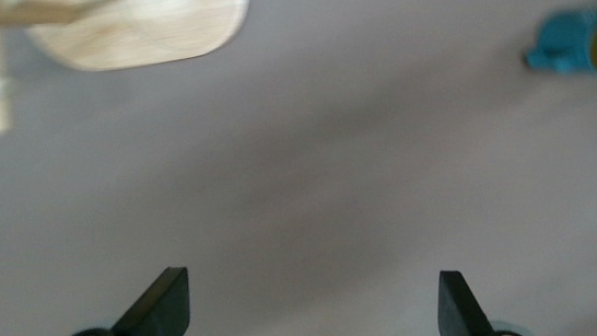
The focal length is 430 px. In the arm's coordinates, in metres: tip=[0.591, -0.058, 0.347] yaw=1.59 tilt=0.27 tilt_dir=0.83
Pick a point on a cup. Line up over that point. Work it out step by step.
Cup: pixel (589, 43)
Where the gripper would land: (274, 91)
Error right in the image ~ 0.343 m
Error up in the image ~ 0.051 m
Image right, in the arm's axes = (cos(yaw), sin(yaw)) = (cos(1.59), sin(1.59)) = (-0.019, 1.000)
Image up, in the arm's axes = (-sin(yaw), cos(yaw)) = (-1.000, -0.019)
Move = error right * image right + error up * image up = 0.343 * (-0.019, 1.000) + 0.051 * (-1.000, -0.019) = (-0.058, 0.342) m
Target = tip + move = (0.591, -0.058) + (-0.058, 0.342) = (0.533, 0.284) m
Distance to move = sqrt((-0.058)**2 + 0.342**2) = 0.347 m
Lined up before moving (within 0.02 m)? 0.347 >= 0.02, so no
